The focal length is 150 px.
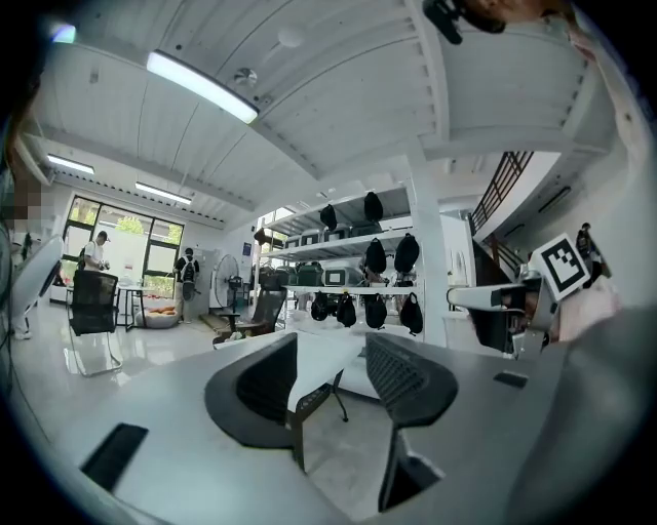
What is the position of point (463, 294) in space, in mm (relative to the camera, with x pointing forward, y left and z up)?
(177, -186, -48)

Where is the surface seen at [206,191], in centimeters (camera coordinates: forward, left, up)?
(244.7, 248.8, 139.6)

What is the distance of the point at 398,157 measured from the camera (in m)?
1.729

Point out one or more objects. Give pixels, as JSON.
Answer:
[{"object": "fan", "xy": [226, 274]}]

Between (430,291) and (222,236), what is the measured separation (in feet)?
17.705

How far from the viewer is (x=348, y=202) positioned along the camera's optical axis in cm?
146.3

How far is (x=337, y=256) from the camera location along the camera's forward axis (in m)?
2.033

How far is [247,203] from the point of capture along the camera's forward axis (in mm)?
3269

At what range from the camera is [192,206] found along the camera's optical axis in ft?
10.388

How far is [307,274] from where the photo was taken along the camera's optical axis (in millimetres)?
1669

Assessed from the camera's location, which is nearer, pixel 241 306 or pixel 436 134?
pixel 436 134

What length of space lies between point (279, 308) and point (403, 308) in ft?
3.600

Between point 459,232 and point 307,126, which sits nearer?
point 307,126

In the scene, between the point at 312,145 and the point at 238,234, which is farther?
the point at 238,234

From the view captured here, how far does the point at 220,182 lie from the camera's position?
2.444 metres

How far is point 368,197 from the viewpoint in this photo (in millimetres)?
1195

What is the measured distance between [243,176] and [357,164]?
203.3cm

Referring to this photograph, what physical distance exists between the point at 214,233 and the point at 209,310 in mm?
2292
